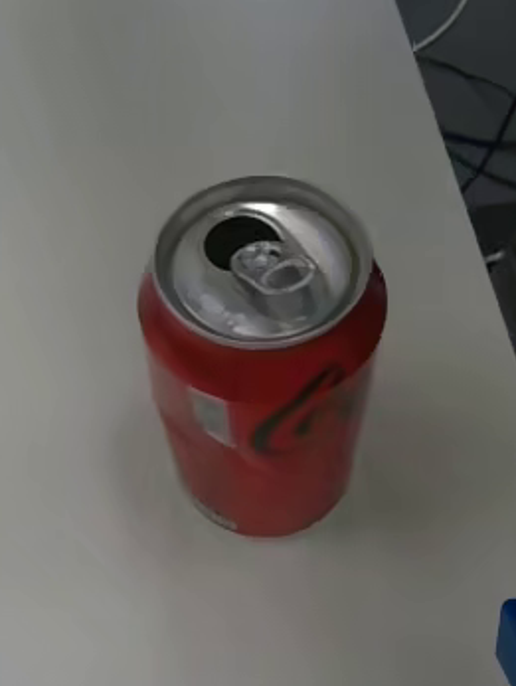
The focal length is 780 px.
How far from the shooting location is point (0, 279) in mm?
353

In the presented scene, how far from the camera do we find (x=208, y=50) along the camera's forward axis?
440mm

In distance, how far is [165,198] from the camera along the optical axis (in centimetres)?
37.9

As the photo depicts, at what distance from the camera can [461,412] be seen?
31.4 cm

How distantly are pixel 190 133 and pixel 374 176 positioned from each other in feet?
0.316

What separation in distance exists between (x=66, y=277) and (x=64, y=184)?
59 mm

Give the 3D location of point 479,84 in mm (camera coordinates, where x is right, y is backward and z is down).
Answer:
(427, -1563, -497)

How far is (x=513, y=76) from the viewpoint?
5.145ft

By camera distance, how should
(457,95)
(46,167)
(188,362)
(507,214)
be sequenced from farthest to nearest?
(457,95), (507,214), (46,167), (188,362)

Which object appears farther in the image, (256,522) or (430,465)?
(430,465)

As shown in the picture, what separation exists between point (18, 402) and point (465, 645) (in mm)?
196

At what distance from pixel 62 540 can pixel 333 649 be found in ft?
0.349

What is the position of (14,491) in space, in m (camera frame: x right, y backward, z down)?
(-0.095, -0.294, 0.058)

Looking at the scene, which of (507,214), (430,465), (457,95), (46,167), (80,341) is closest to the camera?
(430,465)

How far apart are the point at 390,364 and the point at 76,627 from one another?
16.2cm

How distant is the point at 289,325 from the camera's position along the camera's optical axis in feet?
0.618

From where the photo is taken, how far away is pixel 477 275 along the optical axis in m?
0.352

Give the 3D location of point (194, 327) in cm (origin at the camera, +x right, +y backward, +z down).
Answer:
(-1.5, -18.5, -0.3)

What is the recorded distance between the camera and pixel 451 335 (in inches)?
13.16

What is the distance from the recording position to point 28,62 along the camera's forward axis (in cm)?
43.8

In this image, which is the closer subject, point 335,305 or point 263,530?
point 335,305

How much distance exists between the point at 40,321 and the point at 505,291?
0.555 meters

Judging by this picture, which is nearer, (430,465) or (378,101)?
(430,465)
